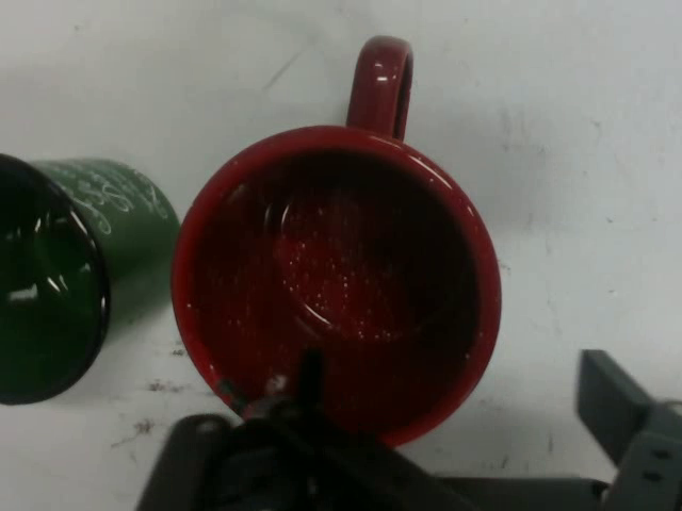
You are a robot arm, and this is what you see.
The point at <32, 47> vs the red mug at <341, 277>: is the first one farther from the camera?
Yes.

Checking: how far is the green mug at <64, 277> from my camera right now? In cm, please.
Maybe 31.1 centimetres.

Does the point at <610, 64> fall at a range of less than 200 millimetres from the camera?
No.

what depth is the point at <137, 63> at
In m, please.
Close to 0.290 metres.

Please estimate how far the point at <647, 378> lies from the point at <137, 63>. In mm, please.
Just about 260 millimetres.

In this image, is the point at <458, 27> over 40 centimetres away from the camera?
No.

